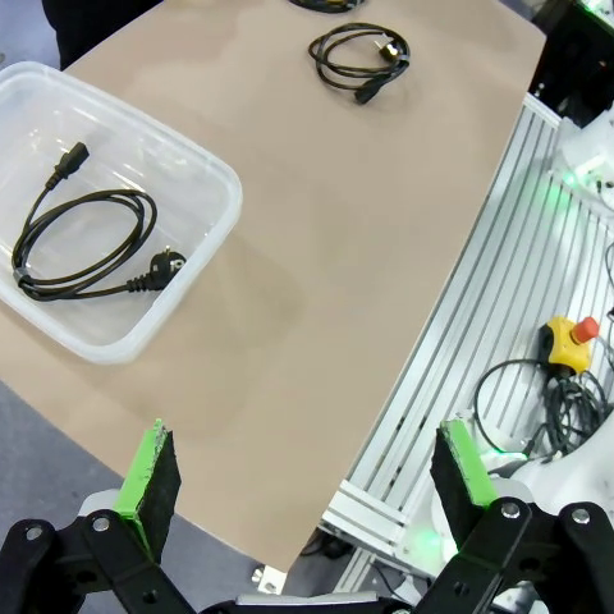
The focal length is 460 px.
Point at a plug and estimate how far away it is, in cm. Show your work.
Pixel: (163, 259)
Endpoints: (139, 291), (179, 253)
Apparent size = √((179 - 139)² + (291 - 253)²) = 55 px
Actual size ≈ 5.4 cm
Distance = focal length × actual size / apparent size = 460 × 5.4 / 55 = 45.2 cm
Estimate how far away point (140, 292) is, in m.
0.462
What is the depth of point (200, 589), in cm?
111.3
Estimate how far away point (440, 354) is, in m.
0.688
